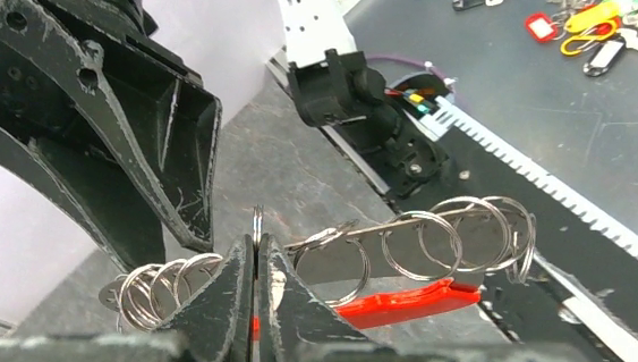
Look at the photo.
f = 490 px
Input: Between the spot at pixel <588, 352> and the spot at pixel <120, 202>, which is at greater depth? Format: JSON
Output: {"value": "spot at pixel <588, 352>"}
Input: How far from the camera would you say the spot at pixel <332, 45> is? In cm, please. Format: JSON
Output: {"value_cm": 50}
Input: What's the camera's distance to the spot at pixel <457, 244>? In cm, please. Format: JSON
Output: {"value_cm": 15}
Input: What is the Euclidean distance between the spot at pixel <332, 45> and the spot at pixel <588, 352>? In cm, please. Format: JSON
Output: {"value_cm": 35}
Input: Range to the spot at pixel <1, 240>? In cm, please. Format: JSON
Output: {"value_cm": 80}
Input: The spot at pixel <120, 202> to the spot at pixel <1, 240>, how far? In cm, please. Format: JSON
Output: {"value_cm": 75}
Input: How much distance separates the camera from the spot at pixel <587, 203>? In cm, please. Format: JSON
Output: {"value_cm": 46}
